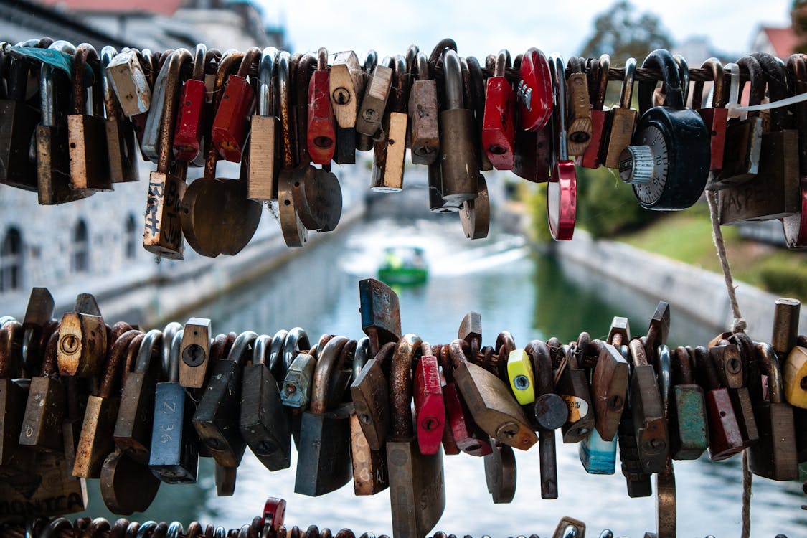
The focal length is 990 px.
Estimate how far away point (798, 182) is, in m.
0.491
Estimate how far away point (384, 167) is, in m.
0.494
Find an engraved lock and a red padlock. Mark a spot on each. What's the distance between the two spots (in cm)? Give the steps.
Engraved lock: at (167, 174), depth: about 48.4 cm
Red padlock: at (561, 168), depth: about 47.9 cm
Offset in the image plane: about 19.1 cm
Depth offset = 48.4 - 47.9 = 0.5 cm
Distance = sqrt(offset in the image plane^2 + depth offset^2) = sqrt(19.1^2 + 0.5^2) = 19.1 cm
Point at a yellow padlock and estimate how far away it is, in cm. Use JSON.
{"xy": [521, 376], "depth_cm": 49.3}
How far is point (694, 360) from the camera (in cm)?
52.2
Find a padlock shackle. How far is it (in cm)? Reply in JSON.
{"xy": [402, 387], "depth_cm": 49.0}
